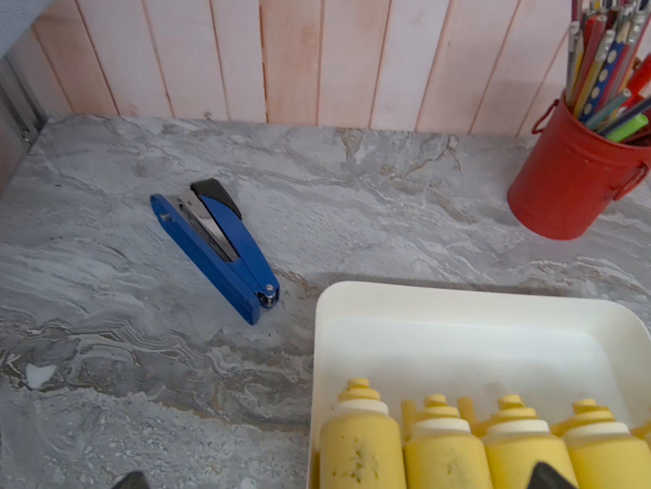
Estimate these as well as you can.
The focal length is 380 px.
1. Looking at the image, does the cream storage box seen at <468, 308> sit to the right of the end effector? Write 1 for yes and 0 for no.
1
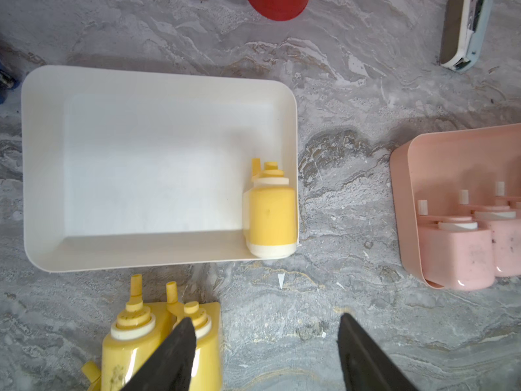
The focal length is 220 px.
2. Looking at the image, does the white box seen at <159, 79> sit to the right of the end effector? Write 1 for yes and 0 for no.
0
